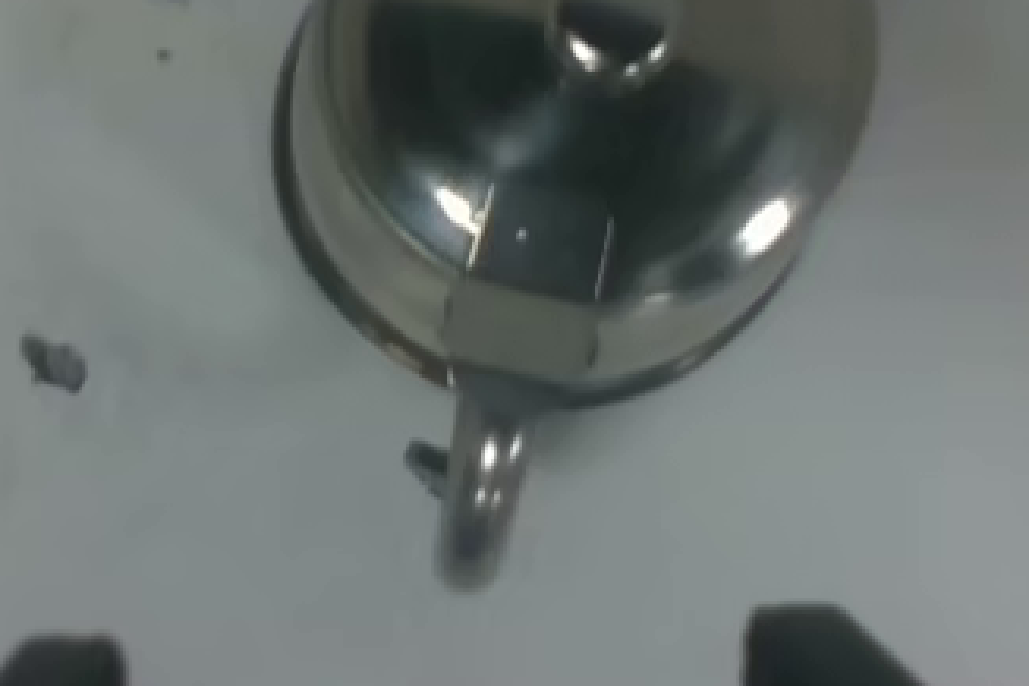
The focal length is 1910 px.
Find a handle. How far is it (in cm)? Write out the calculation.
Location: (486, 457)
Opposite edges: (445, 478), (520, 490)
Span in pixels = sqrt((520 - 445)**2 + (490 - 478)**2) = 76 px
Actual span ~ 1.0 cm
Distance from the camera = focal length * actual span / span in pixels = 1910 * 1.0 / 76 = 25.1 cm
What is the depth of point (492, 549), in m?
0.269
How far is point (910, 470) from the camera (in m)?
0.332
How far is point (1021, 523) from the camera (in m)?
0.331
